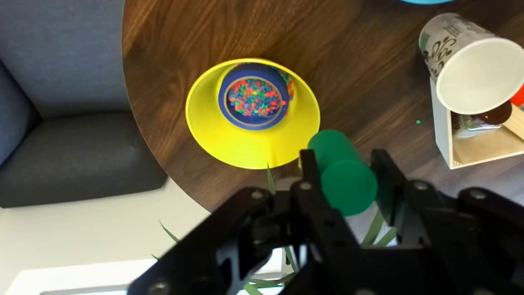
**Drag the light wooden box at (497, 145) horizontally toward the nearest side edge of the frame. Which of its sides is at the front, left or right?
(1) right
(2) left**
(1) right

**The paper cup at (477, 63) lands on which side, left or right, if the image is flipped side-to-side?
(1) left
(2) right**
(1) left

**Would the NumPy slice img[:, img.shape[1] // 2:] include the paper cup?
(1) yes
(2) no**
(1) yes

